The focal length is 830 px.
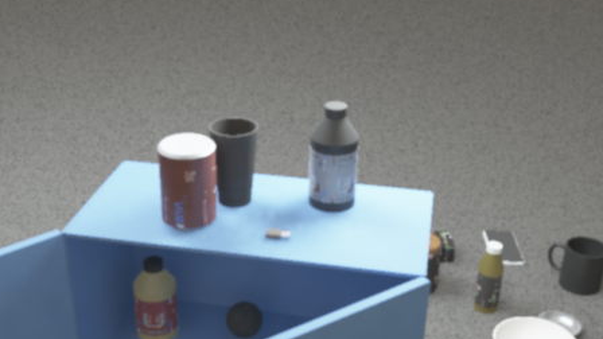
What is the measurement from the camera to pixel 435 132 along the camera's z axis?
2.66 metres

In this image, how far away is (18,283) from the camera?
1.04 m

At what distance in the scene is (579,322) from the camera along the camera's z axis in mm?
1716

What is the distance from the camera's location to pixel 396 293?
95.8 cm

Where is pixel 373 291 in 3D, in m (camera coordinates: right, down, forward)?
(0.112, 0.189, 1.280)

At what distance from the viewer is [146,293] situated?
3.974ft

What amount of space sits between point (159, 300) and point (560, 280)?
1031 mm

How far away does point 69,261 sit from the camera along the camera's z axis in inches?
42.71

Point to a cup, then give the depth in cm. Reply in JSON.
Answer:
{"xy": [234, 159], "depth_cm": 109.7}

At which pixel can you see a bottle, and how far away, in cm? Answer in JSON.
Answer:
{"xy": [489, 280], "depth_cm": 173.1}

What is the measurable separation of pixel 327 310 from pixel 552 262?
79.3cm

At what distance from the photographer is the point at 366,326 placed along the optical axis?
0.94 m

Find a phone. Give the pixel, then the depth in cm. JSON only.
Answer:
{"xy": [509, 245], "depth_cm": 201.3}

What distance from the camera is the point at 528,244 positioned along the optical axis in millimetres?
2037

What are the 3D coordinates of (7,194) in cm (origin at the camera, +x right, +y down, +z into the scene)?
(-79.4, 6.8, 220.7)
